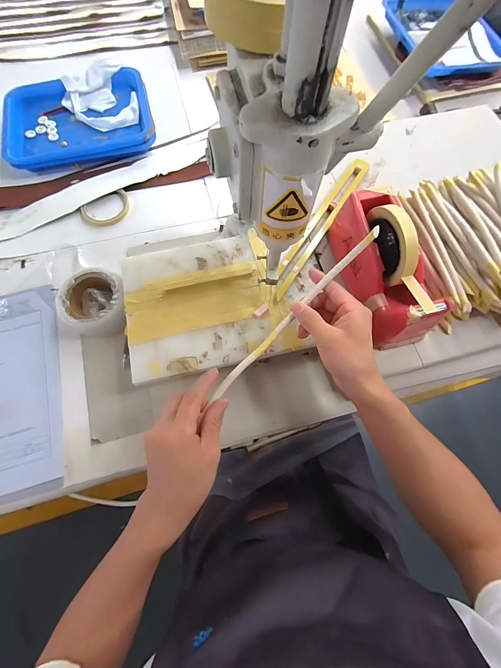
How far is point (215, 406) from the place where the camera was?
0.359 m

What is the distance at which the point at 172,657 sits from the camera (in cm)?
27.4

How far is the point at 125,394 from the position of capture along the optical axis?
1.527 ft

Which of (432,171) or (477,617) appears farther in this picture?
(432,171)

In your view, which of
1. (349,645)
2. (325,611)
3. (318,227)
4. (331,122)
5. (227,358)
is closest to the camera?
(331,122)

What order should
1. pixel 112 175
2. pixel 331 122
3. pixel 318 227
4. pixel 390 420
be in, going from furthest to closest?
pixel 112 175 → pixel 318 227 → pixel 390 420 → pixel 331 122

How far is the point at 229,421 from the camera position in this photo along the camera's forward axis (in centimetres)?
45.0

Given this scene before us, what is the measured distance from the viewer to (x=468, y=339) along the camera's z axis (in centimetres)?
45.5

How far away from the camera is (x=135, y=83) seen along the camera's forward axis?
61.4 cm

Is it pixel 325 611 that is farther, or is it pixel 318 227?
pixel 318 227

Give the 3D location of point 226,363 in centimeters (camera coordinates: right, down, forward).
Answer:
(-3.3, 3.9, 43.3)

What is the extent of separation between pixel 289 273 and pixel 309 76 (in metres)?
0.297

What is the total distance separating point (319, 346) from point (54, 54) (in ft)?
2.884

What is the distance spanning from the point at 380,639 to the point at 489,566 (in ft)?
0.548

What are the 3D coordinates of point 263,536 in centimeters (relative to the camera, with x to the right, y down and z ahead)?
(1.8, 29.3, 48.6)

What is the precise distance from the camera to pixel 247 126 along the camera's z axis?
21.2 cm

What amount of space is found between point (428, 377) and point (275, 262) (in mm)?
303

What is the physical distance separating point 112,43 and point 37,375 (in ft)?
2.402

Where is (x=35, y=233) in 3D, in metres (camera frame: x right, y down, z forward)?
(-0.387, -0.181, 0.542)

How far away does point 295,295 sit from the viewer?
0.464 m

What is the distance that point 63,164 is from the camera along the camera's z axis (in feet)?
1.910

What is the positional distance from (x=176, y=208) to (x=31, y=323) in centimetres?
31.6

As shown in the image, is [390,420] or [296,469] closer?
[390,420]
